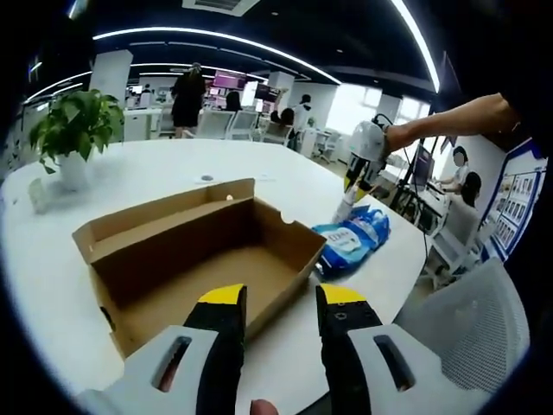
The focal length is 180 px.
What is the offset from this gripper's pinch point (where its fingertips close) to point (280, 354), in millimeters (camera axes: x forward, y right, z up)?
(50, -1, -138)

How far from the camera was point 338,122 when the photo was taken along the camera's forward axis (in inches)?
202.25

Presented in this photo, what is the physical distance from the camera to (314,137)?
13.247 feet

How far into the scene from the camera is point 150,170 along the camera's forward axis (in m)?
0.488

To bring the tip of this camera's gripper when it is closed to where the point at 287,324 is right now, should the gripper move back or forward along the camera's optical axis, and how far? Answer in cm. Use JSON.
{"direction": "forward", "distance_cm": 9.3}

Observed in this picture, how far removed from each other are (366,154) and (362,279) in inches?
9.77

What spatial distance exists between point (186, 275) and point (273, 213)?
17.6 cm

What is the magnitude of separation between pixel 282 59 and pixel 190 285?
6.002m

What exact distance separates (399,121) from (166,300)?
5389 mm

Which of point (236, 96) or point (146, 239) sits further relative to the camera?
point (236, 96)

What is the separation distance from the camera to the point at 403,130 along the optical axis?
0.958 ft

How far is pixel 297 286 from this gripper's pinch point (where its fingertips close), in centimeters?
14.3

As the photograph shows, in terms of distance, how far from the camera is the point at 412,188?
77.0cm

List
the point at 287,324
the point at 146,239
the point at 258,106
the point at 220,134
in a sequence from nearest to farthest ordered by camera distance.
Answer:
the point at 146,239
the point at 287,324
the point at 220,134
the point at 258,106

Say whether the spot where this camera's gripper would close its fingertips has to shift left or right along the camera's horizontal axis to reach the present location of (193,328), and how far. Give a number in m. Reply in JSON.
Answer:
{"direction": "left", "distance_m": 0.034}

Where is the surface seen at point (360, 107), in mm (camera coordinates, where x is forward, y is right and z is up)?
(4529, 2308, 2924)

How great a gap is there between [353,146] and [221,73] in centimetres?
347.8

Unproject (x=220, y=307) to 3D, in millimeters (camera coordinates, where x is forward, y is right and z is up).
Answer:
(76, -31, -50)

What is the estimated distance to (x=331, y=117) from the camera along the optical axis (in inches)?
207.10

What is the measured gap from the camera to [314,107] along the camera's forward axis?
560.2cm

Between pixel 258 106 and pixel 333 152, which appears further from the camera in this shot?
pixel 333 152

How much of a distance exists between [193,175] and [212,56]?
602.0 centimetres

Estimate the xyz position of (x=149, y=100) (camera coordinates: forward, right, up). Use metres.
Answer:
(3.374, -3.703, 2.895)

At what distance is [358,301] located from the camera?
84 mm

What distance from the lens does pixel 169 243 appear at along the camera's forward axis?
0.210 m

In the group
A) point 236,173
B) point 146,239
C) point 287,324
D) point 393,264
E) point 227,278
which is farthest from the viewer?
point 236,173

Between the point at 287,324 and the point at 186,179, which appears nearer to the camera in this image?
the point at 287,324
